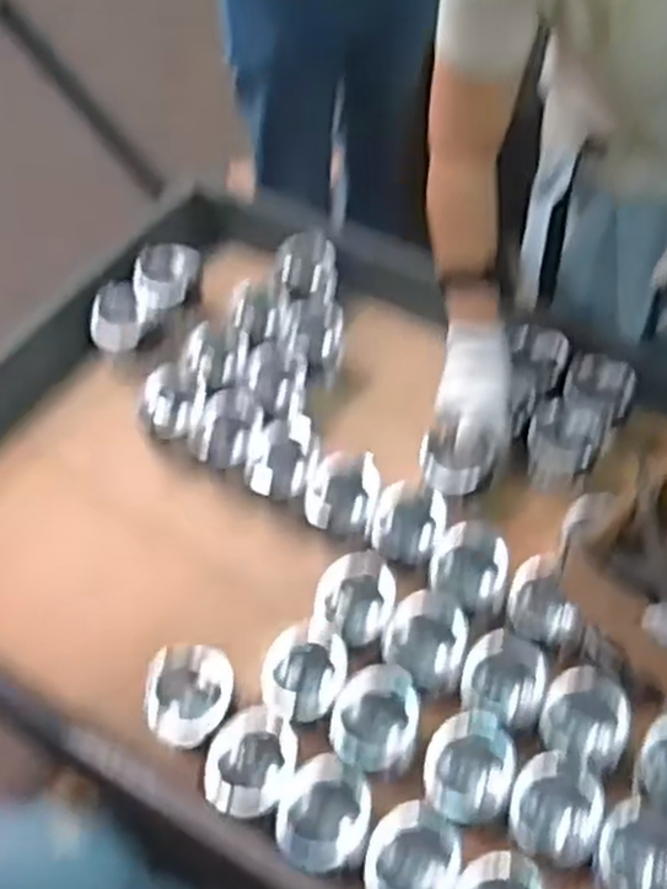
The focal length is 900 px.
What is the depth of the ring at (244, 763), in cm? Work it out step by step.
Edge pixels: (250, 706), (250, 820)
Physical size ≈ 10.9 cm
Apparent size = 820 − 706 = 114 px
Depth = focal length × physical size ÷ apparent size = 900 × 10.9 ÷ 114 = 86.1 cm
